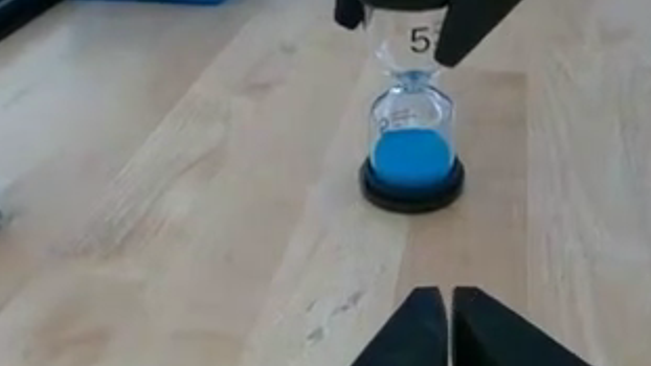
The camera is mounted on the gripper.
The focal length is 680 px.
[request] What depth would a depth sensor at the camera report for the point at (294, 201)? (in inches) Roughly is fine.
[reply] approx. 12 inches
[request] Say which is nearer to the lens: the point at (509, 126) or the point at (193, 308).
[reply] the point at (193, 308)
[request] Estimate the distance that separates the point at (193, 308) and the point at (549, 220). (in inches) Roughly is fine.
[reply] approx. 6 inches
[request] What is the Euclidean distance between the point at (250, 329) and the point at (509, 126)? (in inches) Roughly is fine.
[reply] approx. 7 inches
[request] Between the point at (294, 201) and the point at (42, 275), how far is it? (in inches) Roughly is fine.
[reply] approx. 4 inches
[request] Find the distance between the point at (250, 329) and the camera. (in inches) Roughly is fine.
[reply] approx. 9 inches
